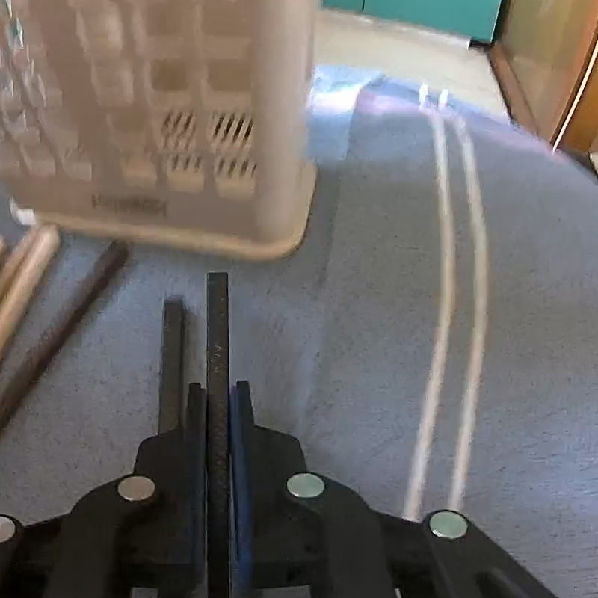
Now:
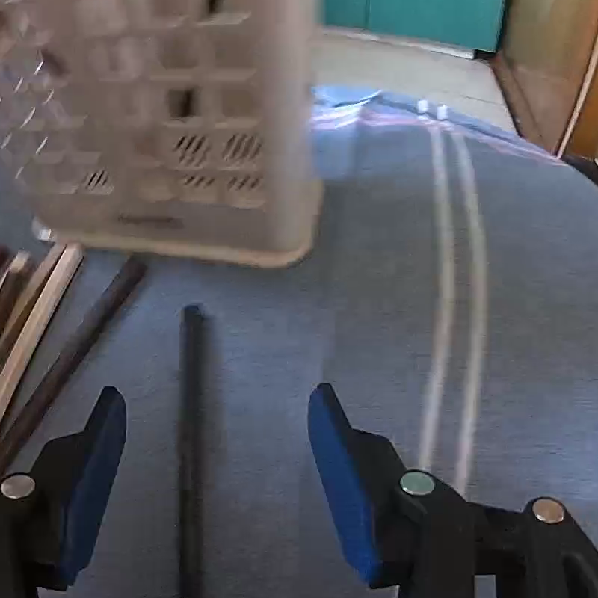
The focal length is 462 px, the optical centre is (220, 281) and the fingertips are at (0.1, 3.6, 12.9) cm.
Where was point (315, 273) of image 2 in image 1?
[307, 265]
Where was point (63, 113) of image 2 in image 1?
[42, 86]
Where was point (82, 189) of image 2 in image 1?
[61, 168]
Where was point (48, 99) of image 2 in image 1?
[27, 71]
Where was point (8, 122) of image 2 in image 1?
out of view
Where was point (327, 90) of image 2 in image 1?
[324, 70]
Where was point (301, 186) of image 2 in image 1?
[294, 171]
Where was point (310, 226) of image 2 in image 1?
[303, 215]
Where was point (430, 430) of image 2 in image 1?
[426, 437]
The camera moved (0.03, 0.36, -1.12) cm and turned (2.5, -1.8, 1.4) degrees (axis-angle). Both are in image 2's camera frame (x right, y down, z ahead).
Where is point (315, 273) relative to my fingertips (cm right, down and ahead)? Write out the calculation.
Match in image 1: (307, 265)
Lens distortion: small
Without the rotation = (307, 265) rotated by (-2.5, 1.8, -1.4) degrees = (322, 283)
Disparity in y = 283 - 273 = 10 px
Pixels from centre = 283 - 281 = 2 px
Depth = (focal length * move down - pixels from centre * move ahead) / disparity = (462 * 0.36 - 2 * (-1.12)) / 10 = (166.32 - (-2.24)) / 10 = 168.56 / 10 = 16.9 cm
Right of the camera = (x - centre x) * depth / focal length = (315 - 220) * 16.9 / 462 = 3.5 cm
Down from the camera = (y - centre y) * depth / focal length = (273 - 281) * 16.9 / 462 = -0.3 cm
Offset = (right, down, depth) - fingertips = (3.5, -0.3, 16.9) - (0.1, 3.6, 12.9) = (3.4, -3.9, 4.0) cm
If I closed now, would that point be between the fingertips? no
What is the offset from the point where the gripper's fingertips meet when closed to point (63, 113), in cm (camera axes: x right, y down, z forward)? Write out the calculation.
Match in image 1: (42, 86)
Lens distortion: too large to triangulate
Estimated depth: about 14.7 cm
Right of the camera: about -5.5 cm
Down from the camera: about -5.9 cm
Offset = (right, down, depth) - fingertips = (-5.5, -5.9, 14.7) - (0.1, 3.6, 12.9) = (-5.6, -9.5, 1.8) cm
If I closed now, would that point be between the fingertips? no
